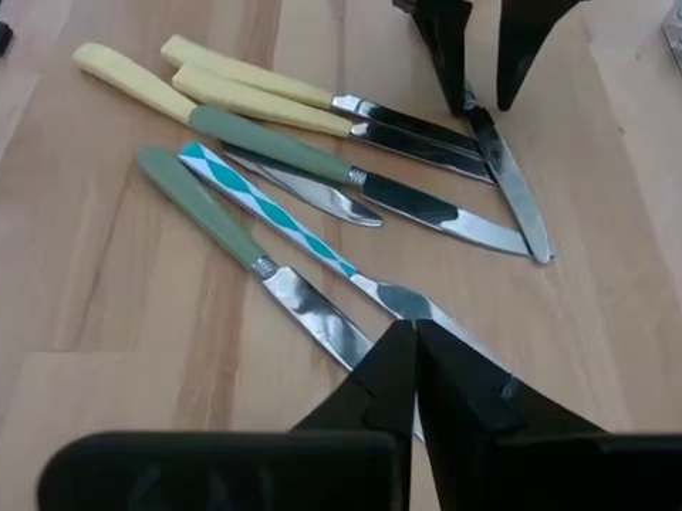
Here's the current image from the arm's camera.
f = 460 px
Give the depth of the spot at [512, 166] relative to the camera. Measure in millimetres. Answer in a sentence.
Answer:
Looking through the camera, the spot at [512, 166] is about 274 mm away.
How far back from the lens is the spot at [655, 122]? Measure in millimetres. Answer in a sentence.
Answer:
The spot at [655, 122] lies at roughly 302 mm from the camera.
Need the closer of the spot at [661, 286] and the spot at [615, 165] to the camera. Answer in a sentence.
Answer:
In the comparison between the spot at [661, 286] and the spot at [615, 165], the closer to the camera is the spot at [661, 286].
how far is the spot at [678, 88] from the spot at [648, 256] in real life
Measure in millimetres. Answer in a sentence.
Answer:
From the spot at [648, 256] to the spot at [678, 88] it is 157 mm.
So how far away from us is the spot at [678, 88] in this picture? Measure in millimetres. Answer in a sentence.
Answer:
The distance between the lens and the spot at [678, 88] is 320 mm.
